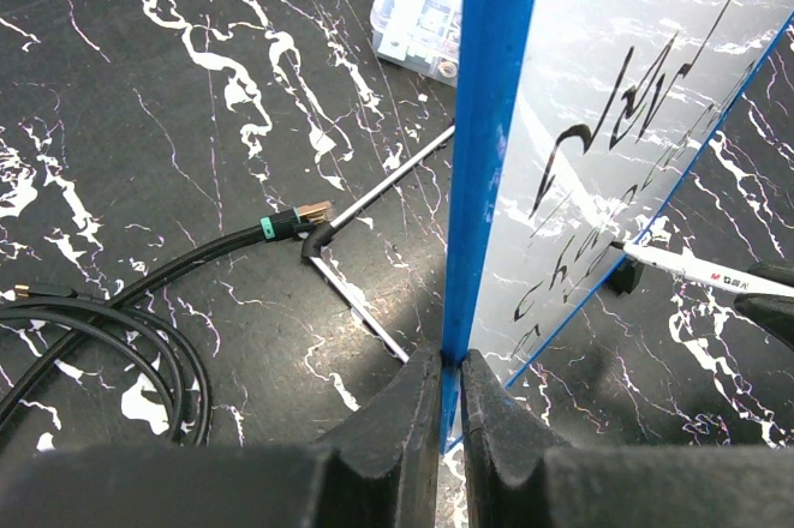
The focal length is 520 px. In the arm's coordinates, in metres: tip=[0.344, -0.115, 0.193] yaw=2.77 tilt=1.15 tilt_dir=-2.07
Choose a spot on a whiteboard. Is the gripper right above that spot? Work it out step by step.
Whiteboard: pixel (563, 171)
Spot straight below the gripper: (449, 354)
Gap right in the image: about 0.009 m
Gap up in the image: about 0.029 m
Image right, in the arm's axes = (cos(yaw), sin(yaw)) = (cos(2.77), sin(2.77)) = (-0.932, 0.363)
Image up, in the arm's axes = (-sin(yaw), cos(yaw)) = (-0.363, -0.932)
Move = gap right * image right + gap up * image up = 0.009 * (-0.932, 0.363) + 0.029 * (-0.363, -0.932) = (-0.019, -0.024) m
Goal = tip + move = (0.344, -0.115) + (-0.019, -0.024) = (0.325, -0.139) m
Length of the move = sqrt((-0.019)^2 + (-0.024)^2) = 0.031 m
Lined up (within 0.02 m)? 0.031 >= 0.02, so no
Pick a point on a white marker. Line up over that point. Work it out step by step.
White marker: pixel (691, 269)
Spot straight below the gripper: (449, 354)
Gap right in the image: about 0.118 m
Gap up in the image: about 0.046 m
Image right, in the arm's axes = (cos(yaw), sin(yaw)) = (cos(2.77), sin(2.77)) = (-0.932, 0.363)
Image up, in the arm's axes = (-sin(yaw), cos(yaw)) = (-0.363, -0.932)
Move = gap right * image right + gap up * image up = 0.118 * (-0.932, 0.363) + 0.046 * (-0.363, -0.932) = (-0.127, 0.000) m
Goal = tip + move = (0.344, -0.115) + (-0.127, 0.000) = (0.217, -0.115) m
Length of the move = sqrt((-0.127)^2 + 0.000^2) = 0.127 m
Lined up before moving (within 0.02 m)? 0.127 >= 0.02, so no
